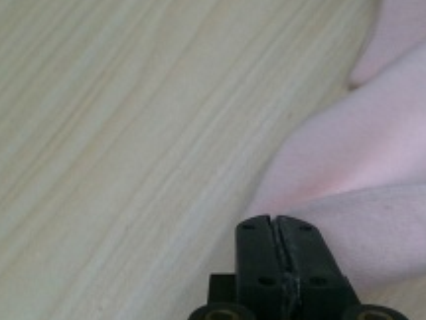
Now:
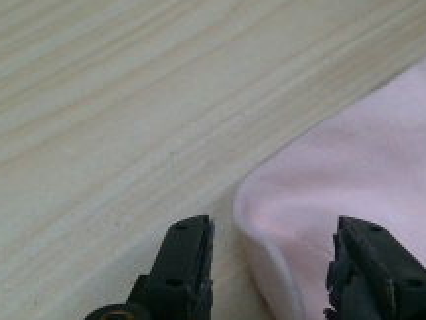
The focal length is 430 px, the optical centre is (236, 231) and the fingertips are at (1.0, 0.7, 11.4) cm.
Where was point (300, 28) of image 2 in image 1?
[209, 65]
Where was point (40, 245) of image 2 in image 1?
out of view
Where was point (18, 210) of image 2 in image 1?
out of view
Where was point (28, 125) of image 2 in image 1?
[2, 244]
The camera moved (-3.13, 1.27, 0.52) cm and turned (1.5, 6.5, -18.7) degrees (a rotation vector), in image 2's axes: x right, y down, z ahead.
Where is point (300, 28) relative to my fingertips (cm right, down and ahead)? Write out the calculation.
In image 1: (209, 65)
Lens distortion: small
Without the rotation = (209, 65) rotated by (-1.5, -6.5, 18.7) degrees = (214, 69)
Shift in x = 214 − 300 = -86 px
Pixels from centre = 214 − 236 = -22 px
Depth = (focal length × move right − pixels from centre × move ahead) / shift = (430 × (-3.13) − (-22) × 0.52) / (-86) = (-1345.9 − (-11.44)) / (-86) = -1334.46 / (-86) = 15.5 cm
Right of the camera = (x − centre x) × depth / focal length = (300 − 236) × 15.5 / 430 = 2.3 cm
Down from the camera = (y − centre y) × depth / focal length = (28 − 231) × 15.5 / 430 = -7.3 cm
Offset = (right, down, depth) − fingertips = (2.3, -7.3, 15.5) − (1.0, 0.7, 11.4) = (1.3, -8.0, 4.1) cm
Between the fingers? no
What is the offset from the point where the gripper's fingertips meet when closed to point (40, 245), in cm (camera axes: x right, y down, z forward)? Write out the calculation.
In image 1: out of view, so can't triangulate
Depth ≈ 12.7 cm
Right of the camera = (x − centre x) × depth / focal length = (40 − 236) × 12.7 / 430 = -5.8 cm
Down from the camera = (y − centre y) × depth / focal length = (245 − 231) × 12.7 / 430 = 0.4 cm
Offset = (right, down, depth) − fingertips = (-5.8, 0.4, 12.7) − (1.0, 0.7, 11.4) = (-6.8, -0.3, 1.3) cm
Between the fingers? no
